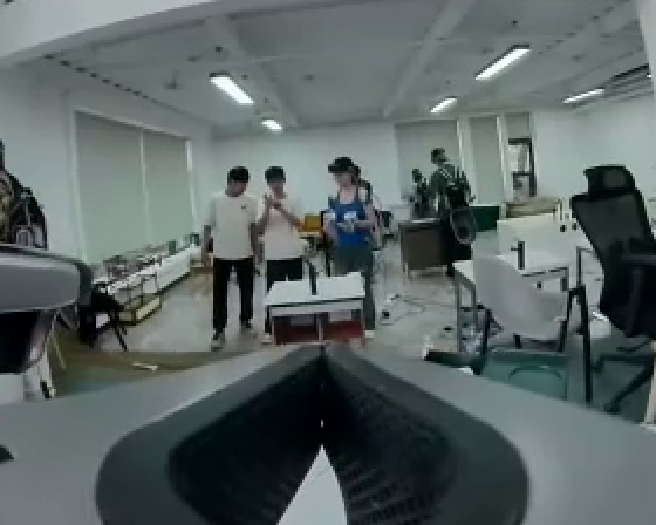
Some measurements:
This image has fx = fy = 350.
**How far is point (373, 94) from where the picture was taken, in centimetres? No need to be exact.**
It's 457 centimetres away.

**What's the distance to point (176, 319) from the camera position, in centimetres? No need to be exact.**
The depth is 414 centimetres.

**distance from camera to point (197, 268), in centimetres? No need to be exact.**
Close to 510 centimetres.

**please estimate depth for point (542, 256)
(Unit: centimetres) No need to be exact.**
It's roughly 228 centimetres from the lens.

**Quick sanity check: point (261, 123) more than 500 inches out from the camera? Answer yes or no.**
No.

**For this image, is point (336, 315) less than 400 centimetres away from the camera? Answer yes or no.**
Yes.

